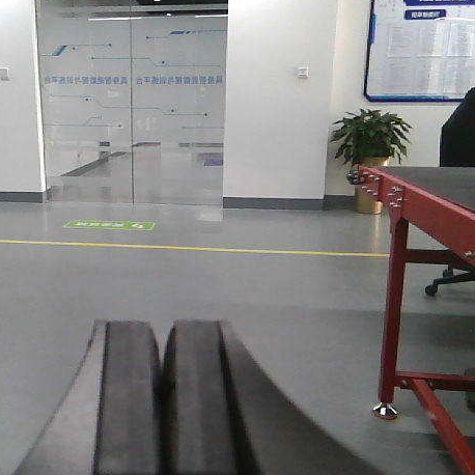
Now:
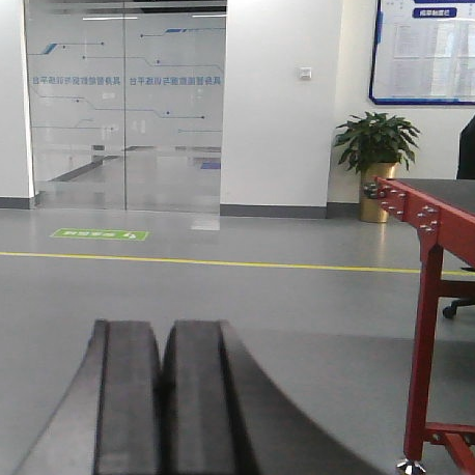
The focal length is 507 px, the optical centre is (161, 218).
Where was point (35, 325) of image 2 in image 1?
[56, 301]
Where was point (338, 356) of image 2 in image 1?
[327, 326]
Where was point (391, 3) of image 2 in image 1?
[384, 5]
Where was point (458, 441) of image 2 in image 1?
[424, 386]
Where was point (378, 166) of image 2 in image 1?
[372, 160]
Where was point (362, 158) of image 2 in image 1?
[356, 152]
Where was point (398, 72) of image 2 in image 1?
[391, 70]
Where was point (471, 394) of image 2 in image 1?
[443, 356]
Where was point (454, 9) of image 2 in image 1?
[444, 11]
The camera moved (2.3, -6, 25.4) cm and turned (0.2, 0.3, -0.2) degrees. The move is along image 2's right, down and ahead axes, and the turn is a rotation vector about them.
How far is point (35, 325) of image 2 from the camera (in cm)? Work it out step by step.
Match in image 1: (56, 301)
Lens distortion: small
With the camera's turn undone = (56, 301) rotated by (-0.2, -0.3, 0.2) degrees = (53, 303)
Disparity in y = 303 - 325 = -22 px
Pixels from centre = 303 - 218 = 85 px
Depth = (focal length · move down - pixels from centre · move ahead) / disparity = (507 · (-6) - 85 · 25.4) / (-22) = (-3042 - 2159) / (-22) = -5201 / (-22) = 236.4 cm
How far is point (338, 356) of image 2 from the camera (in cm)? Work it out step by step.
Match in image 1: (327, 326)
Lens distortion: small
With the camera's turn undone = (327, 326) rotated by (-0.2, -0.3, 0.2) degrees = (324, 328)
Disparity in y = 328 - 356 = -28 px
Pixels from centre = 328 - 218 = 110 px
Depth = (focal length · move down - pixels from centre · move ahead) / disparity = (507 · (-6) - 110 · 25.4) / (-28) = (-3042 - 2794) / (-28) = -5836 / (-28) = 208.4 cm
